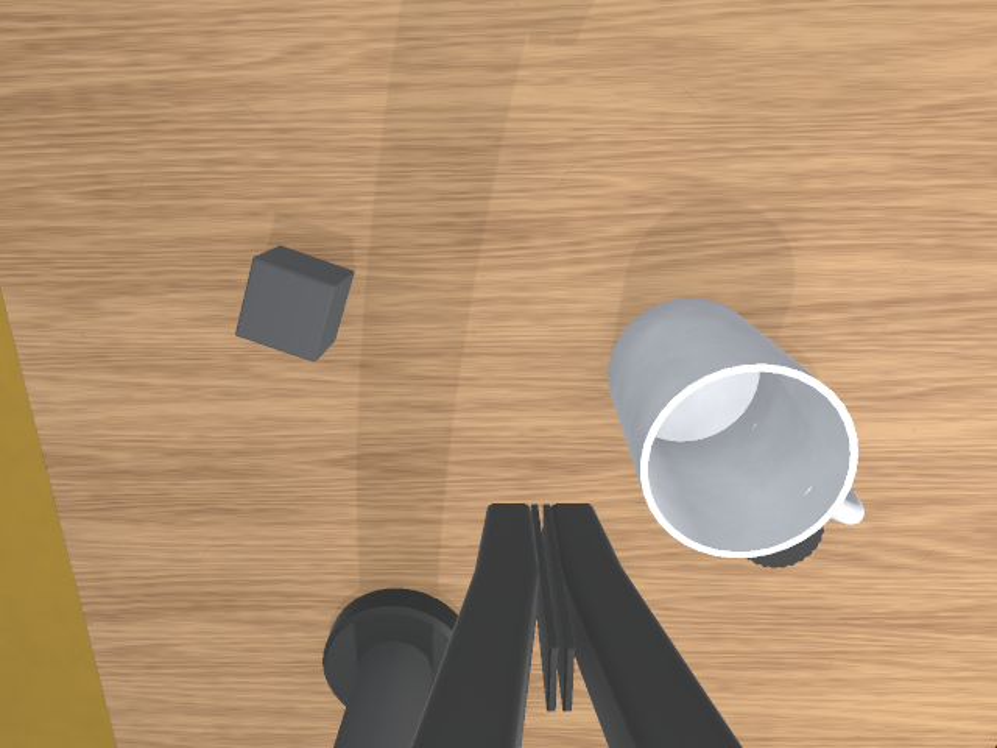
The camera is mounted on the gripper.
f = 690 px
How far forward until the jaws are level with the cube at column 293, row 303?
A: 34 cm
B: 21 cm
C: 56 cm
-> B
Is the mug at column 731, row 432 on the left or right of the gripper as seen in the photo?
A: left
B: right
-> B
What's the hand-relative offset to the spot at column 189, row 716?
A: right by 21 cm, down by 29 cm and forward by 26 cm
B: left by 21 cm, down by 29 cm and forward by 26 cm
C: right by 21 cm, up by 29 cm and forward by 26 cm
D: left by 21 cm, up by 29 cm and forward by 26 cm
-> B
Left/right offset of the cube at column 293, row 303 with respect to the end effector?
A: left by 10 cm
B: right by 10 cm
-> A
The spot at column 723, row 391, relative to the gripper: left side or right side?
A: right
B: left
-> A
